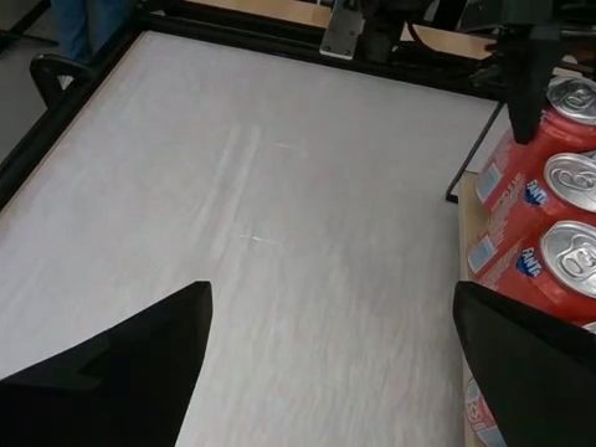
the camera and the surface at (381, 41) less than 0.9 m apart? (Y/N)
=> Y
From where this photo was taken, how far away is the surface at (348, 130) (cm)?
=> about 52.8 cm
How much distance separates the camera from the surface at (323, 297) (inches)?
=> about 15.4 in
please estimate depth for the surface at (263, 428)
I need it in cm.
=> about 32.1 cm
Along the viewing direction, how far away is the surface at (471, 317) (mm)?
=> about 96 mm
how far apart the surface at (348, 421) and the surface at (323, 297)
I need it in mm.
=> about 112 mm
